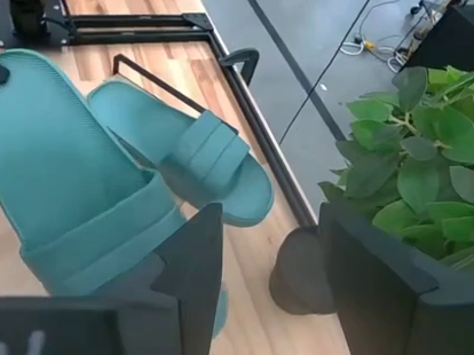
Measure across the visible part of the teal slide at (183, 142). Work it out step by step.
Real size ≈ 26.2 cm
Edges: (113, 81), (265, 214)
Size in the image = √((265 − 113)² + (214 − 81)²) = 202 px
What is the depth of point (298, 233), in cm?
53.4
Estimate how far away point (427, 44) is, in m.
2.452
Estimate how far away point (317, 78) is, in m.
2.458
